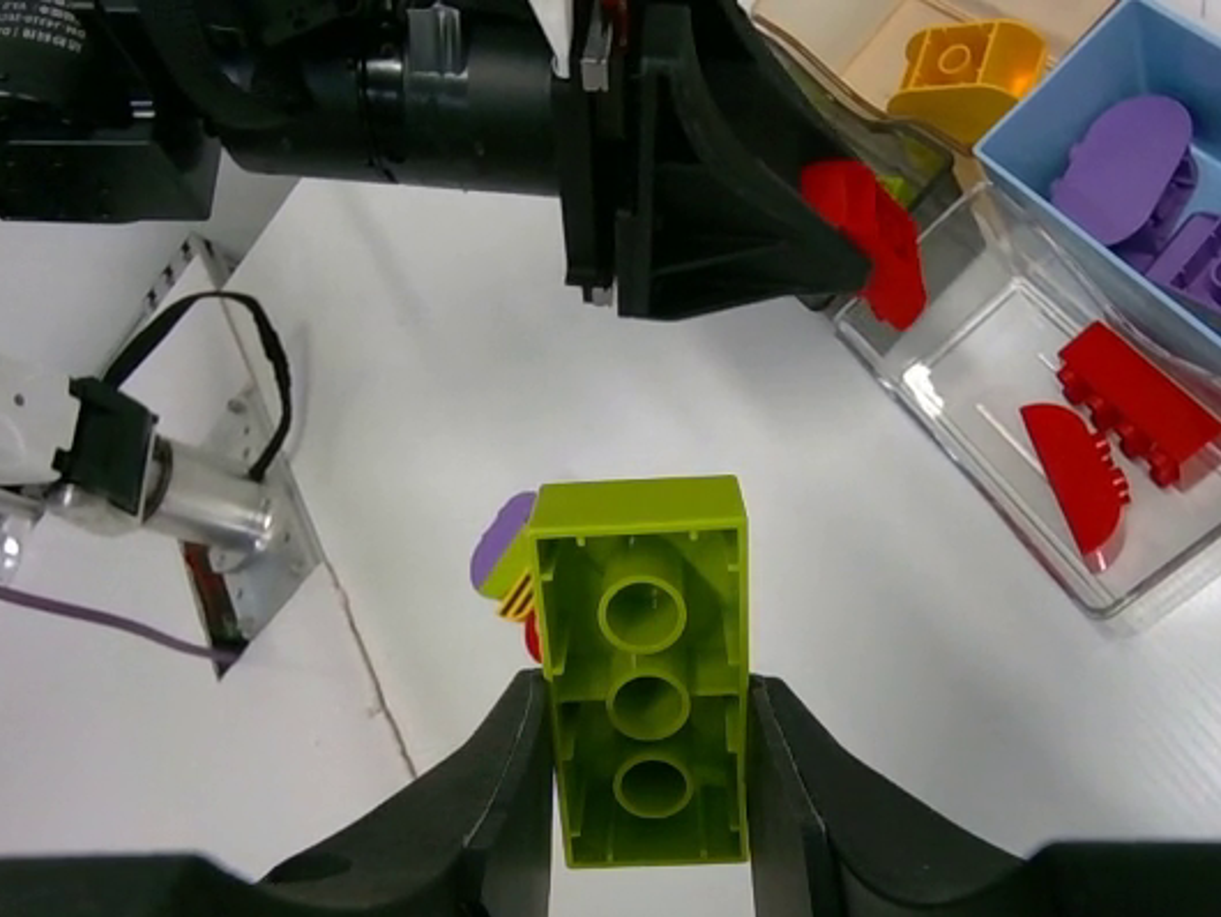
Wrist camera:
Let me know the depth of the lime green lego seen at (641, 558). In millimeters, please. 132
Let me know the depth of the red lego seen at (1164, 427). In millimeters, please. 317
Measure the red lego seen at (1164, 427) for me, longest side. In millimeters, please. 62
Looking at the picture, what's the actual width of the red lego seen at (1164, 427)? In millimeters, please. 28
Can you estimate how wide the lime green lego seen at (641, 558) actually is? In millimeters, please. 30
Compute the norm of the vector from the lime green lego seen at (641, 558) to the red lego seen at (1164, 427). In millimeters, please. 261
